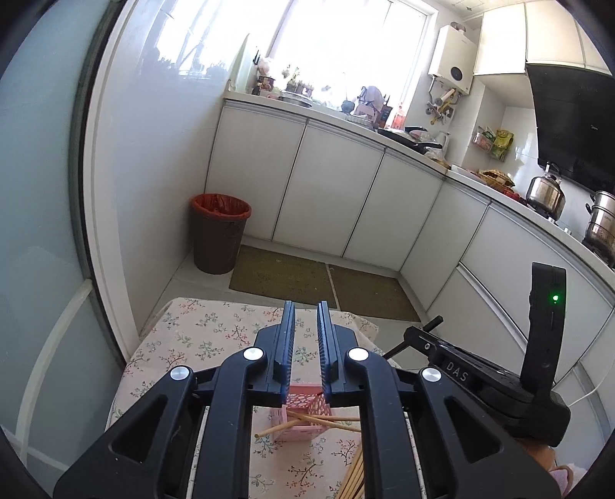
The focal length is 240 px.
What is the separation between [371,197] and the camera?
1151mm

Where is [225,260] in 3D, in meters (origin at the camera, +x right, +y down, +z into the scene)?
(-0.358, 0.040, 0.997)

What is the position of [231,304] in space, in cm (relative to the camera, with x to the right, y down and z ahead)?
(-17.8, 12.5, 52.9)

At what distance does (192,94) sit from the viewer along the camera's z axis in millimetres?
554

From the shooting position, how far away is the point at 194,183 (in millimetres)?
895

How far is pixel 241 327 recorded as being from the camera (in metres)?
0.48

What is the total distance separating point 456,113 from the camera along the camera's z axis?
1333 mm

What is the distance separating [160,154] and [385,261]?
1257 millimetres

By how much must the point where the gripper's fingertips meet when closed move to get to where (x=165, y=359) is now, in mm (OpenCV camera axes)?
(-264, 167, 221)

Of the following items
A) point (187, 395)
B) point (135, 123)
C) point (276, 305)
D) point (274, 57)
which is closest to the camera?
point (187, 395)

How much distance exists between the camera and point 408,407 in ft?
0.21

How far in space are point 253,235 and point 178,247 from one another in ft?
1.40

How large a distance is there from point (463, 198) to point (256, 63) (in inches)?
54.32

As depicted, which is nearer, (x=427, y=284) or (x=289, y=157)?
(x=289, y=157)

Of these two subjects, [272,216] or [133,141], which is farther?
[272,216]

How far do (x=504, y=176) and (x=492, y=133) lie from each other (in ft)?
1.23

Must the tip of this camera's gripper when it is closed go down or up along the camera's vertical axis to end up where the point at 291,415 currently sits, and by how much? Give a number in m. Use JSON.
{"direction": "down", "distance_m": 0.218}

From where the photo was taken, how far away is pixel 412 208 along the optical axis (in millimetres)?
1194

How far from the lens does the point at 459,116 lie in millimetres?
1303

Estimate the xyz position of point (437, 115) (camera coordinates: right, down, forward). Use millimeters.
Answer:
(973, -1020, 1373)

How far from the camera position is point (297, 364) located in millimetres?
448

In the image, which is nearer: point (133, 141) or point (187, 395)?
point (187, 395)

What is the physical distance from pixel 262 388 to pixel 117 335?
0.39m

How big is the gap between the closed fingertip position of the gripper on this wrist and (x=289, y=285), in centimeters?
98.0

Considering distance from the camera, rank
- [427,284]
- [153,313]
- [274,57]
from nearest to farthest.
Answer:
[153,313], [427,284], [274,57]

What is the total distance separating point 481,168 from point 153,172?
185.7 cm

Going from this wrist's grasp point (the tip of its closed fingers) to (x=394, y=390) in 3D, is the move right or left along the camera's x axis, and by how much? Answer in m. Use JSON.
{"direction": "right", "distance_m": 0.027}
